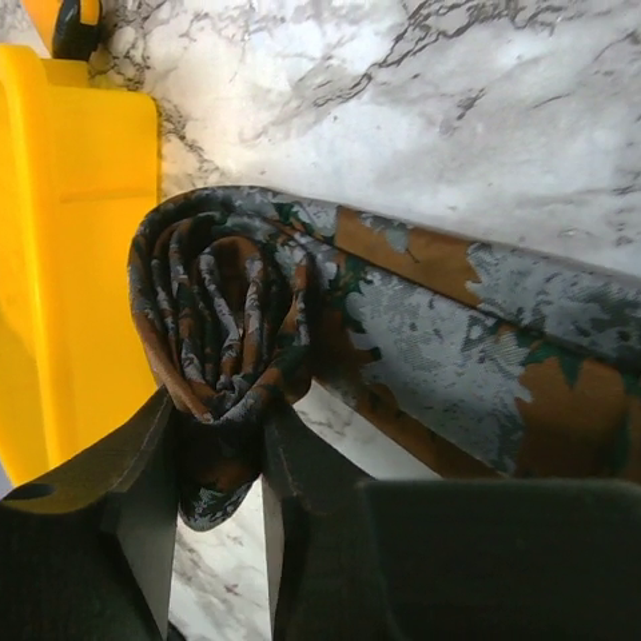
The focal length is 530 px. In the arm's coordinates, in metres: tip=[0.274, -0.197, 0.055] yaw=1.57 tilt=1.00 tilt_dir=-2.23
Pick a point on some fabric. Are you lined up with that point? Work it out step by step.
Fabric: pixel (498, 359)
Spot straight below the gripper: (302, 365)
Offset right in the image ≈ 0.062 m
Offset up in the image ≈ 0.023 m
Image right, in the arm's axes = (cos(yaw), sin(yaw)) = (cos(1.57), sin(1.57)) = (0.001, 1.000)
Image up, in the arm's axes = (-sin(yaw), cos(yaw)) = (-1.000, 0.001)
Move = offset right * image right + offset up * image up = 0.062 * (0.001, 1.000) + 0.023 * (-1.000, 0.001) = (-0.023, 0.062) m
Target = tip + move = (0.274, -0.197) + (-0.023, 0.062) = (0.251, -0.135) m
Distance to move = sqrt((-0.023)^2 + 0.062^2) = 0.066 m
Lined up (within 0.02 m)? 0.066 >= 0.02, so no
